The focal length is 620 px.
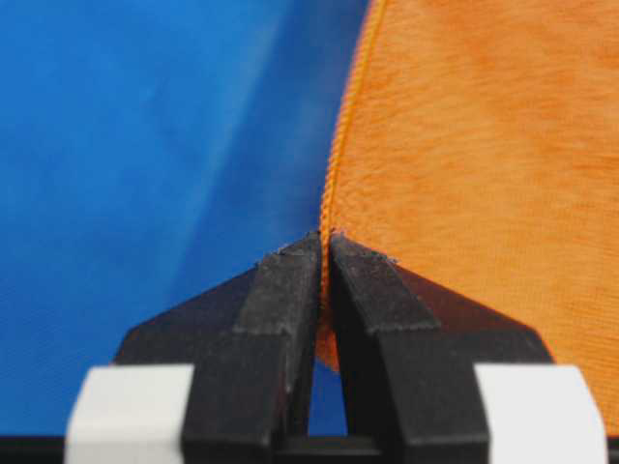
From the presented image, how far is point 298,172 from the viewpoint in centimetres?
23.4

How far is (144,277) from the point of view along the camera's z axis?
8.74 inches

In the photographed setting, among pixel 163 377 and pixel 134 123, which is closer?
pixel 163 377

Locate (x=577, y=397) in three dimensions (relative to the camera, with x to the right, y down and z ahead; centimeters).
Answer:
(3.0, 1.8, 6.6)

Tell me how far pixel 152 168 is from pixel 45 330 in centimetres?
7.0

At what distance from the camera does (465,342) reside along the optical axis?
0.08 m

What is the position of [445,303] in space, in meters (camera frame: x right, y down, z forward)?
(0.021, 0.011, 0.090)

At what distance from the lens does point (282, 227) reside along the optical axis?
22.7 cm

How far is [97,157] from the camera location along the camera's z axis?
237 mm

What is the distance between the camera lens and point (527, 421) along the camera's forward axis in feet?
0.21

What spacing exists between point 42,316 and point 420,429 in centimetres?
18.9

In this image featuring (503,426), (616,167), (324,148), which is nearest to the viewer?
(503,426)

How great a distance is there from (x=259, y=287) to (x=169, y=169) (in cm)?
14.6

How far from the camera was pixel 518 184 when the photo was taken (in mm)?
185

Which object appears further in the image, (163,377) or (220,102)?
(220,102)

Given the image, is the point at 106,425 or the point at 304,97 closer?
the point at 106,425

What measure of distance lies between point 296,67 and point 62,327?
0.13m

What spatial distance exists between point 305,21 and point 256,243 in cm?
9.7

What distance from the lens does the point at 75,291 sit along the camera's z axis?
0.728 ft

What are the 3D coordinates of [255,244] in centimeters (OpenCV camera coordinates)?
(-1.6, 0.6, 22.5)

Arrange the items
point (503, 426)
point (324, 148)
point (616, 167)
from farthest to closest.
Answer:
point (324, 148), point (616, 167), point (503, 426)

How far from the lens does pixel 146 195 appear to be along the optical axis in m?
0.23

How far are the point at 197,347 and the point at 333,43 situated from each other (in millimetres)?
197
